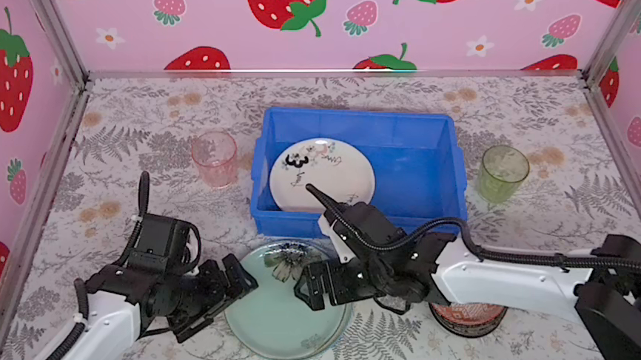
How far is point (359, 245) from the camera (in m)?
0.682
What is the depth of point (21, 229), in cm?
104.4
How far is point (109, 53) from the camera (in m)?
1.231
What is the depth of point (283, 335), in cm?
84.6
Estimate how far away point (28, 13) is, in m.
1.092
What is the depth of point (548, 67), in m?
1.281
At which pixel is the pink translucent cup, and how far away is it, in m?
(216, 158), 1.089 m
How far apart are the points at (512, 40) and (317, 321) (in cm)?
76.0
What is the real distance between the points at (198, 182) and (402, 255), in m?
0.506
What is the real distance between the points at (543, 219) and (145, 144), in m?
0.797
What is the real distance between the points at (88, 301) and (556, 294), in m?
0.475
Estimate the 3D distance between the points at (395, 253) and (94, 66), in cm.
87.9
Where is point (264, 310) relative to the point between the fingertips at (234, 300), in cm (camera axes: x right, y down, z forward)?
4.7, 2.1, 1.3
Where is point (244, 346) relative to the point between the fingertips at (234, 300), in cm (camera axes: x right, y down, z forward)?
1.7, 6.9, -0.8
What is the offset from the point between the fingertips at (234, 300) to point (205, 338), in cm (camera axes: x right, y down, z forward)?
-4.9, 6.6, 1.6
